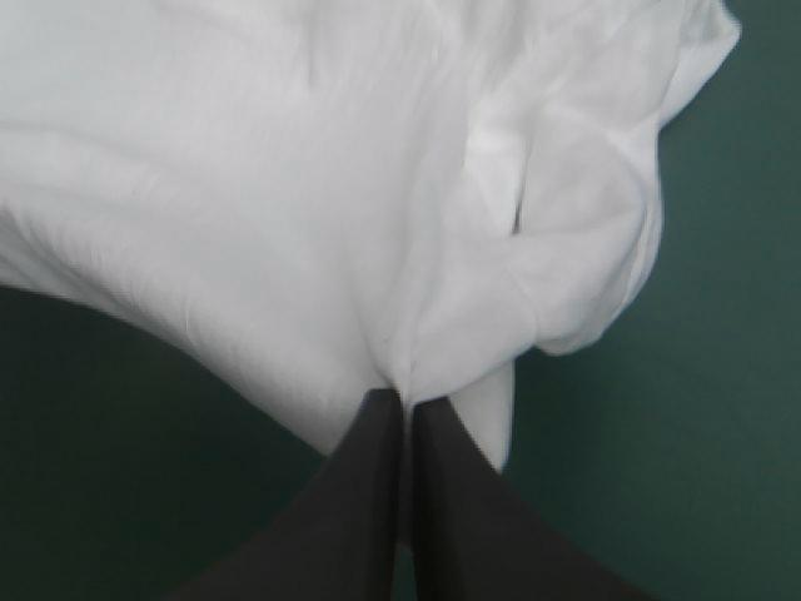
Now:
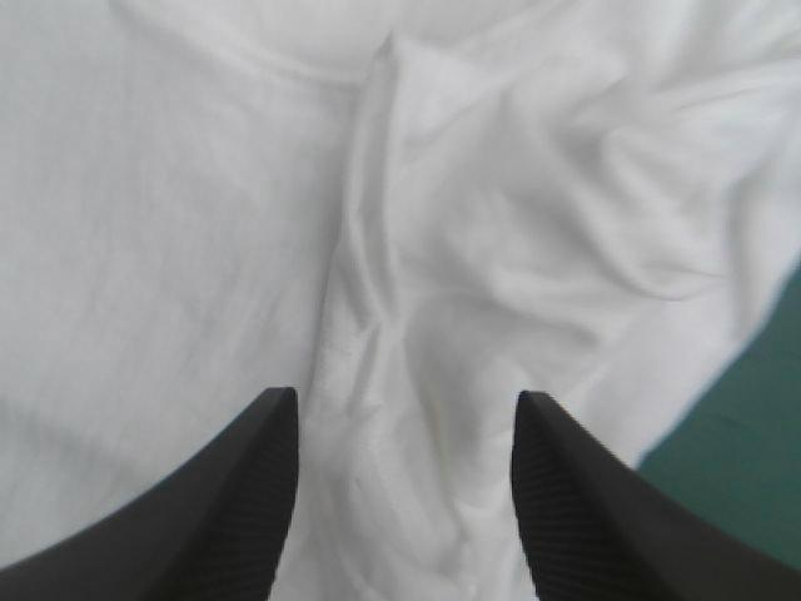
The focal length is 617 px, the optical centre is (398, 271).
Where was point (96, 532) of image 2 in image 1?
on the gripper
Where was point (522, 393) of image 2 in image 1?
on the gripper
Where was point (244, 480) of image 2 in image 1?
on the gripper
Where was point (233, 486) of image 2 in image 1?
on the gripper
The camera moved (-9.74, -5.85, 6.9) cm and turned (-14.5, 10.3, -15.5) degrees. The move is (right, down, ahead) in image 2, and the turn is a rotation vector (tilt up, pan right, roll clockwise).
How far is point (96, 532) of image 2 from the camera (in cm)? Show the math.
Match in image 1: it moves with the camera, so can't triangulate
Depth by eye ≈ 7.2 cm
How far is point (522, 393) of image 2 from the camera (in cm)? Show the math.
Match in image 1: it moves with the camera, so can't triangulate
Depth by eye ≈ 11.9 cm
